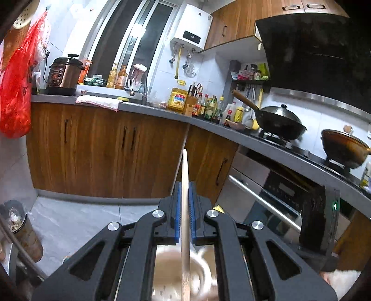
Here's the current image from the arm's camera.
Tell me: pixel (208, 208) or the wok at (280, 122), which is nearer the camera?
pixel (208, 208)
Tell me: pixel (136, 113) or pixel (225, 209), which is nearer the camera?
pixel (225, 209)
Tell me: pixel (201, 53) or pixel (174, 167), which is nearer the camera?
pixel (174, 167)
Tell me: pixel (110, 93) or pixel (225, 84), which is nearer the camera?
pixel (110, 93)
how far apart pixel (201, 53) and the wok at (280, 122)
approximately 122.5 centimeters
